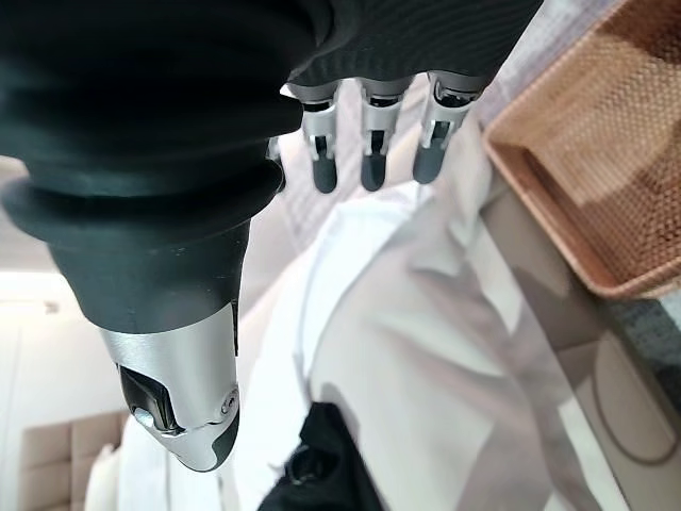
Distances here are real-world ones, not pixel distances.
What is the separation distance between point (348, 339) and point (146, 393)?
13.82 inches

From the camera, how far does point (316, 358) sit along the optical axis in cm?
42.0

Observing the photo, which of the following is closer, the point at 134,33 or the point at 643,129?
the point at 134,33

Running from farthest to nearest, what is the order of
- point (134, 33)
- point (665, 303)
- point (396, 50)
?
point (665, 303) > point (396, 50) > point (134, 33)

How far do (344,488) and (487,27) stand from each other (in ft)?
1.254

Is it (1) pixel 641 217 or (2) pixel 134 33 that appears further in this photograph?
(1) pixel 641 217

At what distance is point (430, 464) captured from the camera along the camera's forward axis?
0.335 m

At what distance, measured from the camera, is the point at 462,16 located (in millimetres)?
77

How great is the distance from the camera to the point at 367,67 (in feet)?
0.321

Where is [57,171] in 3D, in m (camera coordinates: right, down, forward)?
(-0.033, -0.013, 0.041)

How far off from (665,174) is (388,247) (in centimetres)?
36.4

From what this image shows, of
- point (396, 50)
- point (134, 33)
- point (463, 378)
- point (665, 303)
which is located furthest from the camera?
point (665, 303)

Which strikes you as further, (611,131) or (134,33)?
(611,131)

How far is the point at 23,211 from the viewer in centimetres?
4.3

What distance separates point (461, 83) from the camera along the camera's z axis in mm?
123

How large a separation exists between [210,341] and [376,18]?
78 millimetres

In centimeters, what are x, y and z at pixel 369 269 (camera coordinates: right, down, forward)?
(5.7, -0.5, 42.2)

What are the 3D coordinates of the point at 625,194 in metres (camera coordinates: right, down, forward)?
(0.406, -0.108, 0.450)

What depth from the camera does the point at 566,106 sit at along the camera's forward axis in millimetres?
472

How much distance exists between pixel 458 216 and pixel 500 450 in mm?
285

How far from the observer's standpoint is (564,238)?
0.412 m

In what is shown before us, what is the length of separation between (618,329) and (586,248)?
111 mm

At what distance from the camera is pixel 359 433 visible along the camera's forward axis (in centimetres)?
36.7
